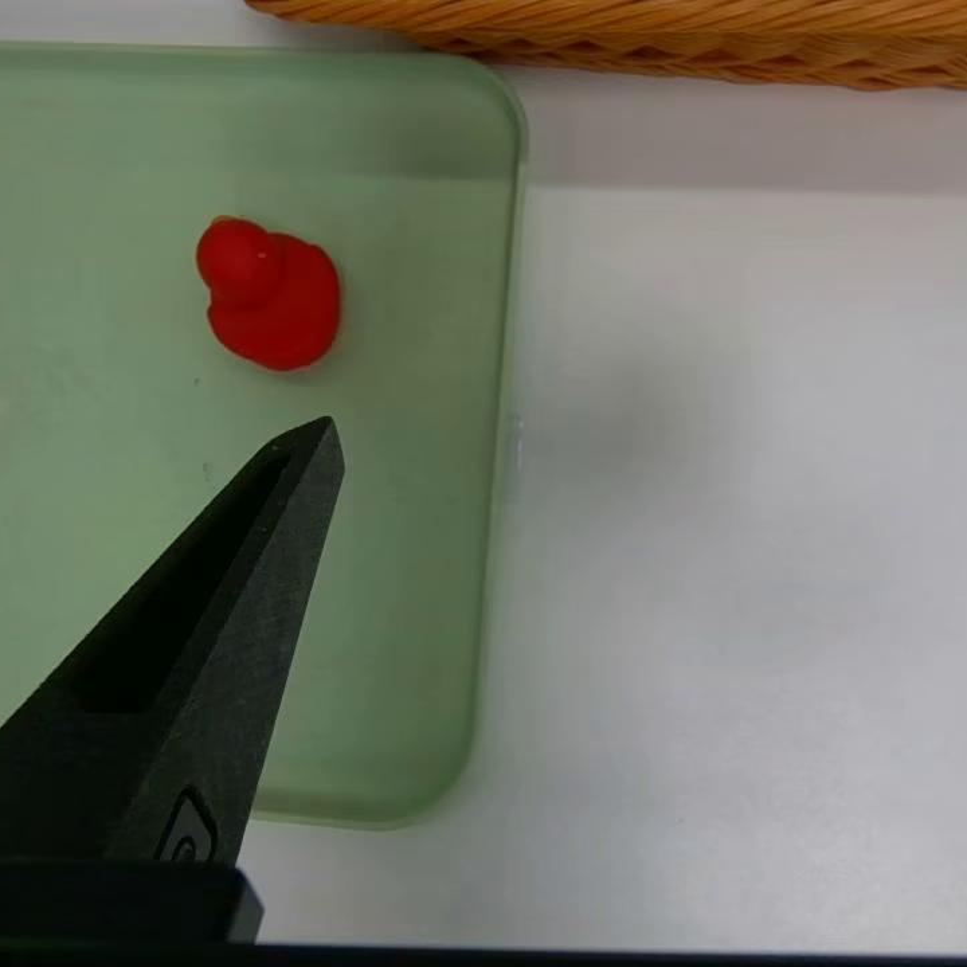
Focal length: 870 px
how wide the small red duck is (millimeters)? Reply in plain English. That'd be about 45 millimeters.
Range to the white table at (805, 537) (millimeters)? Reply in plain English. That's 298 millimeters.
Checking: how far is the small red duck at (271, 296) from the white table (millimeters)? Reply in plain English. roughly 195 millimeters
